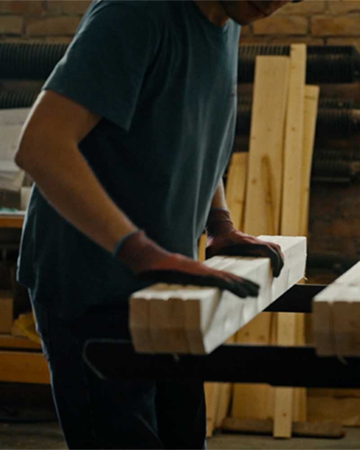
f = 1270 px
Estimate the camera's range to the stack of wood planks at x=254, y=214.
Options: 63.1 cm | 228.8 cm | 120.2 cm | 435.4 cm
435.4 cm
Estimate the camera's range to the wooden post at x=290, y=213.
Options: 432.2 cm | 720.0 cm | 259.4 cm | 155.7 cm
432.2 cm
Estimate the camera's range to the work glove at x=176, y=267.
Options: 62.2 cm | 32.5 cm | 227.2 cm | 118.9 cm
227.2 cm
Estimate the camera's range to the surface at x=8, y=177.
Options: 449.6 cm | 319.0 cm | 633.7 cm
449.6 cm
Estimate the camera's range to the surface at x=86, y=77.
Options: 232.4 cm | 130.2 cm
232.4 cm
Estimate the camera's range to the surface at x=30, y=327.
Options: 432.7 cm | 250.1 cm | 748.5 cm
432.7 cm
